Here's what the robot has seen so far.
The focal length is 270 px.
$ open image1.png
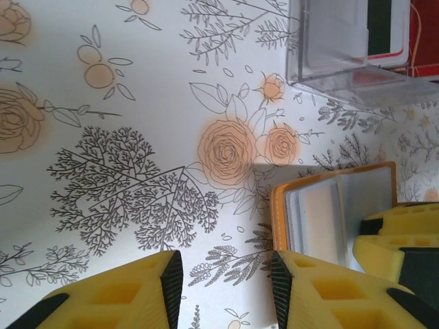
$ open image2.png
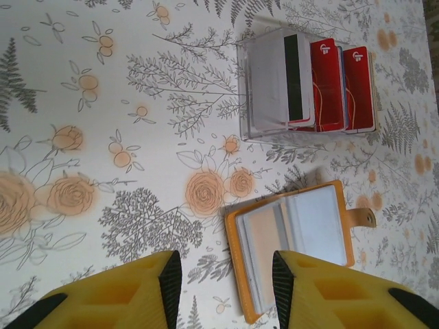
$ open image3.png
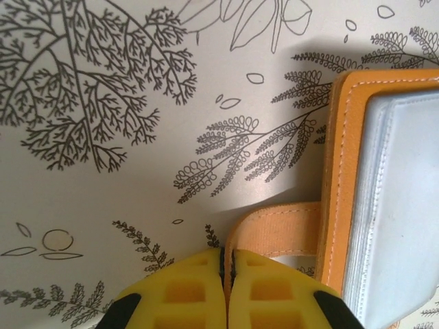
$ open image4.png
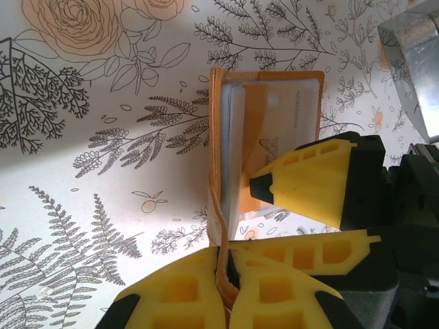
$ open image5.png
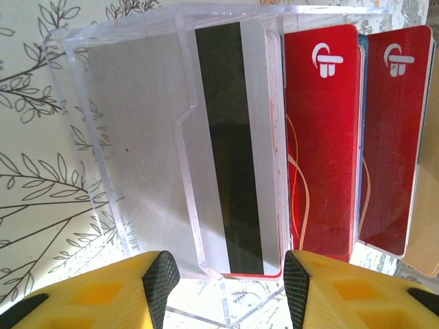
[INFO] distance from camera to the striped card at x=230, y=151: 8.3 cm
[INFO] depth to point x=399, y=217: 10.4 cm
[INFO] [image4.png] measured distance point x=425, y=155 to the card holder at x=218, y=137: 10.6 cm
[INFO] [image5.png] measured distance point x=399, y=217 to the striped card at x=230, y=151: 7.4 cm
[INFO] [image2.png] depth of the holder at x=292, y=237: 27.9 cm
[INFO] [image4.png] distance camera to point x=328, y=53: 20.6 cm
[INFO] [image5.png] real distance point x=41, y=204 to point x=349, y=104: 10.6 cm
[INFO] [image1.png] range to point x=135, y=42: 13.2 cm
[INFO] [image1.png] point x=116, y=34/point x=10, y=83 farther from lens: Point x=116, y=34
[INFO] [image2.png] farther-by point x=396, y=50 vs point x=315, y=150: 15.9 cm
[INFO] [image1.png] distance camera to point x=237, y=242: 16.0 cm
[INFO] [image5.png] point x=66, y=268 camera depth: 9.6 cm
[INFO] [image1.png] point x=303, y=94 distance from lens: 19.1 cm
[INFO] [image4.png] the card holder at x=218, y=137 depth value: 13.8 cm
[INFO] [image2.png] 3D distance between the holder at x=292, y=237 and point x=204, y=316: 11.6 cm
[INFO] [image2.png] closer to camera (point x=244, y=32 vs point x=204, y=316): Point x=204, y=316
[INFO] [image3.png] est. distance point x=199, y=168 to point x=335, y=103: 4.2 cm
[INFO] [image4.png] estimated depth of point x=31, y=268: 13.3 cm
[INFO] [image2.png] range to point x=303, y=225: 28.7 cm
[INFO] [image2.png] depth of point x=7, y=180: 16.4 cm
